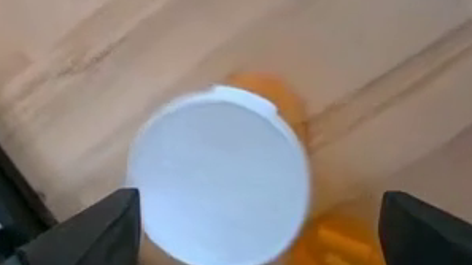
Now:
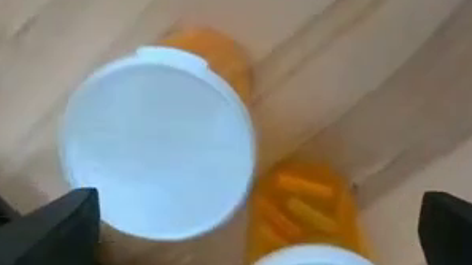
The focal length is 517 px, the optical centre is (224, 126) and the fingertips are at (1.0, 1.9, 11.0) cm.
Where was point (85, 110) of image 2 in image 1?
[157, 138]
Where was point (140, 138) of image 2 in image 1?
[202, 170]
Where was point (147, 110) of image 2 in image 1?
[215, 145]
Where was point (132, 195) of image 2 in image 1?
[184, 223]
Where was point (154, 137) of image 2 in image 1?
[216, 170]
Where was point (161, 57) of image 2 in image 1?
[235, 97]
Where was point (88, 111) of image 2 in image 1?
[160, 140]
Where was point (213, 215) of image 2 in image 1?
[259, 254]
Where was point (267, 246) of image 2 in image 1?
out of view
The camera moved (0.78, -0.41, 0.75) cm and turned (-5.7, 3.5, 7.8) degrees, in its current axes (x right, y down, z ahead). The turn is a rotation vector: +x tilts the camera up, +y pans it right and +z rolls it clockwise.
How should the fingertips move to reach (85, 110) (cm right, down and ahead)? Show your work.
Same point in image 1: (157, 138)
Lens distortion: small
With the camera's turn undone = (157, 138) rotated by (5.7, -3.5, -7.8) degrees = (123, 98)
Shift in x = 123 - 85 = 38 px
Pixels from centre = 123 - 224 = -101 px
Depth = (focal length × move right - pixels from centre × move ahead) / shift = (517 × 0.78 - (-101) × 0.75) / 38 = (403.26 - (-75.75)) / 38 = 479.01 / 38 = 12.6 cm
Right of the camera = (x - centre x) × depth / focal length = (85 - 224) × 12.6 / 517 = -3.4 cm
Down from the camera = (y - centre y) × depth / focal length = (110 - 126) × 12.6 / 517 = -0.4 cm
From the fingertips = (right, down, depth) - fingertips = (-3.4, -0.4, 12.6) - (1.0, 1.9, 11.0) = (-4.4, -2.3, 1.6) cm
Between the fingers? no
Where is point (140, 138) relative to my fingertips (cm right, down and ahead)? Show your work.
Same point in image 1: (202, 170)
Lens distortion: small
With the camera's turn undone = (202, 170) rotated by (5.7, -3.5, -7.8) degrees = (173, 123)
Shift in x = 173 - 140 = 33 px
Pixels from centre = 173 - 224 = -51 px
Depth = (focal length × move right - pixels from centre × move ahead) / shift = (517 × 0.78 - (-51) × 0.75) / 33 = (403.26 - (-38.25)) / 33 = 441.51 / 33 = 13.4 cm
Right of the camera = (x - centre x) × depth / focal length = (140 - 224) × 13.4 / 517 = -2.2 cm
Down from the camera = (y - centre y) × depth / focal length = (138 - 126) × 13.4 / 517 = 0.3 cm
From the fingertips = (right, down, depth) - fingertips = (-2.2, 0.3, 13.4) - (1.0, 1.9, 11.0) = (-3.2, -1.6, 2.4) cm
Between the fingers? no
